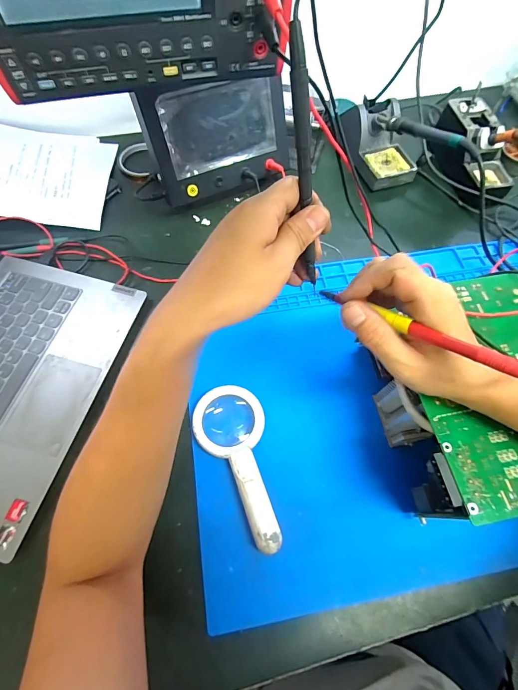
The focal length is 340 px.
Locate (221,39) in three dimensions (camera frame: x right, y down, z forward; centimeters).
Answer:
(-2.8, -22.5, 24.8)

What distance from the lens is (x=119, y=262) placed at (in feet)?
1.603

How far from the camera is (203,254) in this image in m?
0.215

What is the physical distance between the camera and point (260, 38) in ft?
0.828

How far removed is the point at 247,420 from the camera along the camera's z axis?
1.264 ft

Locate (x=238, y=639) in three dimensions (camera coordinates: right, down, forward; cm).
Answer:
(-1.9, 26.7, 30.7)

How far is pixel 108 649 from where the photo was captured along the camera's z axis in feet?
0.721

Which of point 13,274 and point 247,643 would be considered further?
point 13,274

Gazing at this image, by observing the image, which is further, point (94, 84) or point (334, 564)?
point (334, 564)

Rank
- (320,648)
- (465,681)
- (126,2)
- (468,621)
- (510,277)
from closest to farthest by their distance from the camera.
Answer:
(126,2) < (320,648) < (510,277) < (465,681) < (468,621)

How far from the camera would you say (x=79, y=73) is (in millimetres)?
244

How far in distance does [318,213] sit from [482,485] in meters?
0.242

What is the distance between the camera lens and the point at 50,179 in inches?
21.51

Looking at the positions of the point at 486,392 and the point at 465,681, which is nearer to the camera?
the point at 486,392

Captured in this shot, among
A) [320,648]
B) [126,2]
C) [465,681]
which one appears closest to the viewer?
[126,2]

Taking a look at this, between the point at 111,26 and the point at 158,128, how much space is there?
22.7cm

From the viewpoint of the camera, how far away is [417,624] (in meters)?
0.319

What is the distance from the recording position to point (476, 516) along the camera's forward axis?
25.4 cm

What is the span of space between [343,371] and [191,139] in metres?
0.373

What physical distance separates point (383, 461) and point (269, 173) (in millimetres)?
450

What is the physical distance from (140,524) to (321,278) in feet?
0.842

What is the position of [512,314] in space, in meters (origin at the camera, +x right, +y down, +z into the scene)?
(0.243, -0.029, 0.324)

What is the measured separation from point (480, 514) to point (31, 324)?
51.6 cm
